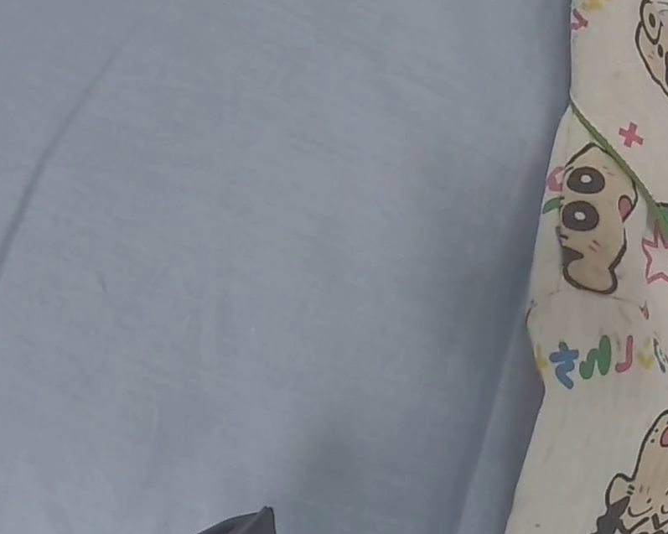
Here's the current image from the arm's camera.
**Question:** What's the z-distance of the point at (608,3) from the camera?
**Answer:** 12.1 cm

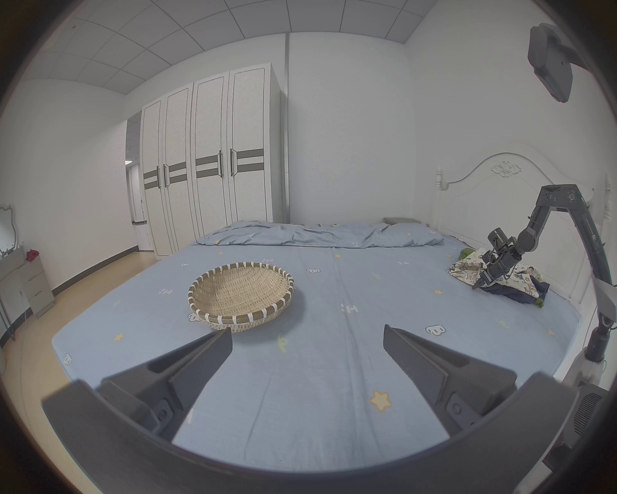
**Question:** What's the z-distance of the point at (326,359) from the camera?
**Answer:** 28.1 cm

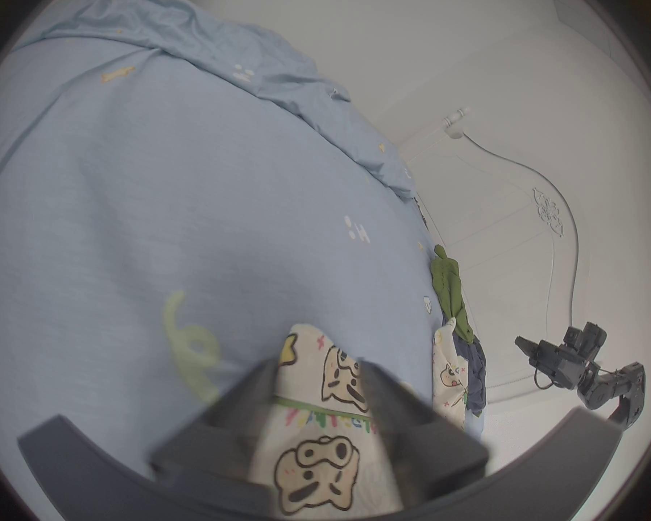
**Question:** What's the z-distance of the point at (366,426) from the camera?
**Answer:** 9.0 cm

